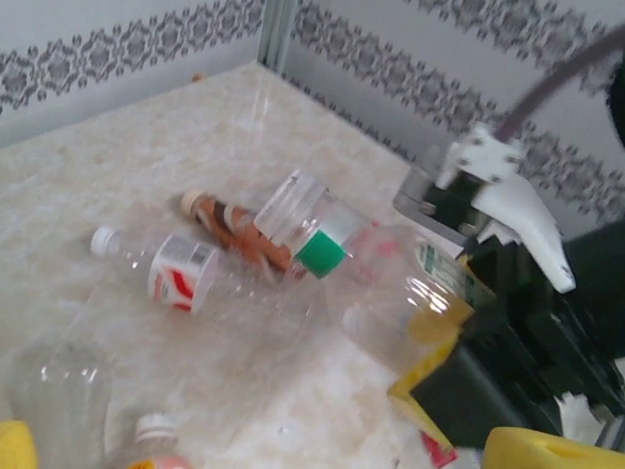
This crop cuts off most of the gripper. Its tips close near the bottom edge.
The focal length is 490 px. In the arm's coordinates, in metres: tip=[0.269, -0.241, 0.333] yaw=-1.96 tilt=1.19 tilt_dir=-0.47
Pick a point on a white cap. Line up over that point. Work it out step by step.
White cap: at (155, 425)
Going straight down, the gripper lands: below the picture
Gap right in the picture ≈ -0.029 m
Gap up in the picture ≈ 0.120 m
Picture right, in the arm's axes = (cos(yaw), sin(yaw)) = (cos(-1.96), sin(-1.96)) = (-0.379, -0.925)
Picture up, in the arm's axes = (-sin(yaw), cos(yaw)) = (0.925, -0.379)
Move = gap right × picture right + gap up × picture up = -0.029 × (-0.379, -0.925) + 0.120 × (0.925, -0.379) = (0.122, -0.019) m
Target = tip + move = (0.269, -0.241) + (0.122, -0.019) = (0.391, -0.260) m
Distance to move = √(0.122² + (-0.019)²) = 0.123 m
Lined up to begin with (within 0.02 m)? 0.123 ≥ 0.02, so no
